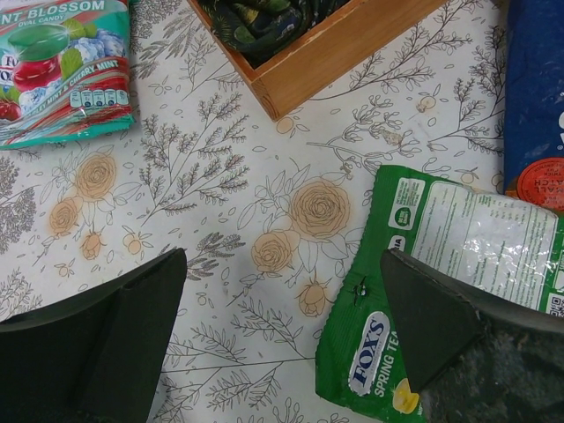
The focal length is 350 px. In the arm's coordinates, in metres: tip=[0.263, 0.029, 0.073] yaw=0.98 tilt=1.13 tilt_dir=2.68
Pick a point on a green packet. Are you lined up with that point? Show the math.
Green packet: at (498, 242)
Spot straight below the gripper: (314, 271)
Offset right in the image ~ 0.096 m
Offset up in the image ~ 0.010 m
Image right, in the arm's axes = (cos(yaw), sin(yaw)) = (cos(0.98), sin(0.98)) = (0.557, 0.830)
Image up, in the arm's axes = (-sin(yaw), cos(yaw)) = (-0.830, 0.557)
Move = offset right * image right + offset up * image up = 0.096 * (0.557, 0.830) + 0.010 * (-0.830, 0.557) = (0.045, 0.085) m
New position = tip + move = (0.263, 0.029) + (0.045, 0.085) = (0.308, 0.114) m
Length of the move = sqrt(0.045**2 + 0.085**2) = 0.096 m
Lined up (within 0.02 m)? 0.096 >= 0.02, so no
